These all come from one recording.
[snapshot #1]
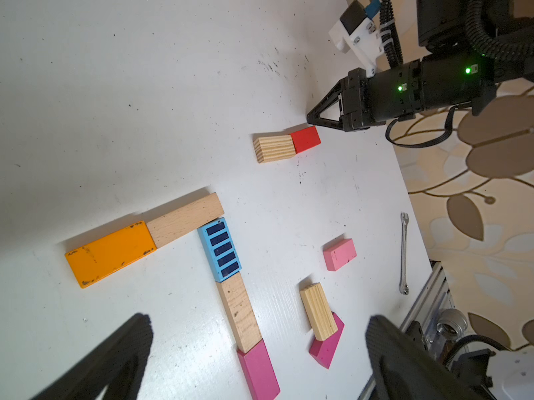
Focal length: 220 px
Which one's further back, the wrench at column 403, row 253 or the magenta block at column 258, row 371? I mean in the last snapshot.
The wrench lies farther out.
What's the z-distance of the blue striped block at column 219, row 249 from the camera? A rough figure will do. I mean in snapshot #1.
Roughly 9 in.
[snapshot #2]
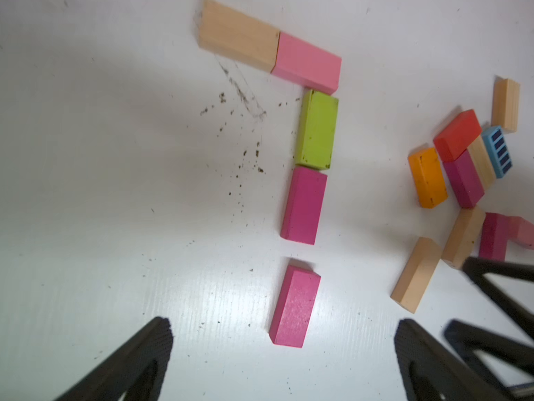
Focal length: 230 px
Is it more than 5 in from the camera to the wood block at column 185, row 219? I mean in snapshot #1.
yes
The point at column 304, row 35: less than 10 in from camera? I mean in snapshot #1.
no
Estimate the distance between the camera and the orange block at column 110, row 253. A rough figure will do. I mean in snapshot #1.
About 7 in.
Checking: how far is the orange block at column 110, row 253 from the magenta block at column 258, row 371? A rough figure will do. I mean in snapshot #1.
approx 7 in
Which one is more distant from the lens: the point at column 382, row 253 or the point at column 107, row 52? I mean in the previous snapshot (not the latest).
Farther: the point at column 382, row 253
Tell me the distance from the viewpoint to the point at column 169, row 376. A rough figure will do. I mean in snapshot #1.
8 in or so.
